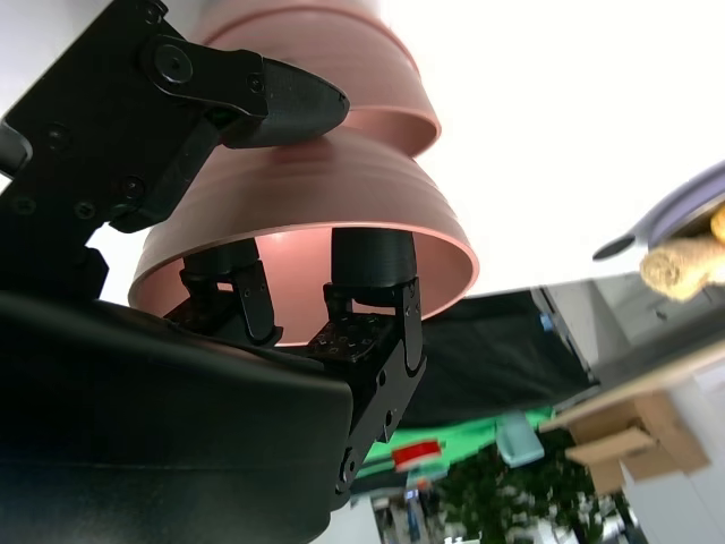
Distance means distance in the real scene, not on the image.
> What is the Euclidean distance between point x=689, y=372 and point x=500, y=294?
104.0 cm
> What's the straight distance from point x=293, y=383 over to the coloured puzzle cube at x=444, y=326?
Coloured puzzle cube not visible
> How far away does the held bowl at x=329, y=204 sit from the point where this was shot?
11.7 cm
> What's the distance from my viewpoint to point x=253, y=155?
12.9 cm
